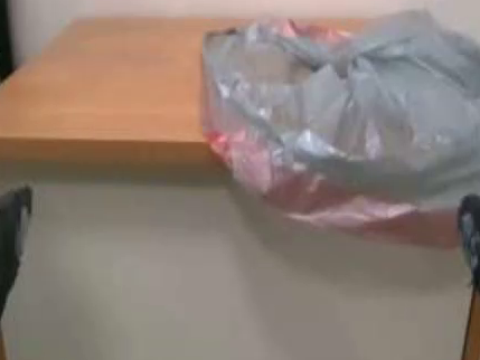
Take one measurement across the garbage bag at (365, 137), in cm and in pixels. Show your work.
Real size ≈ 13.5 cm
Endpoints: (359, 34), (372, 235)
Size in pixels = √((372 − 359)² + (235 − 34)²) = 201 px
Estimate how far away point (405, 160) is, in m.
0.301
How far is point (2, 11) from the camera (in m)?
0.654
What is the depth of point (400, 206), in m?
0.308
